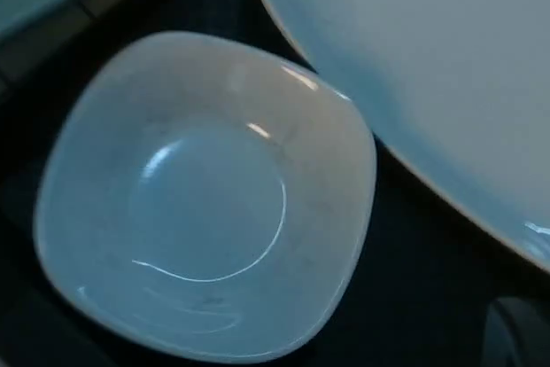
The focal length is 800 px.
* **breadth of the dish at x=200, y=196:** 12.3 cm
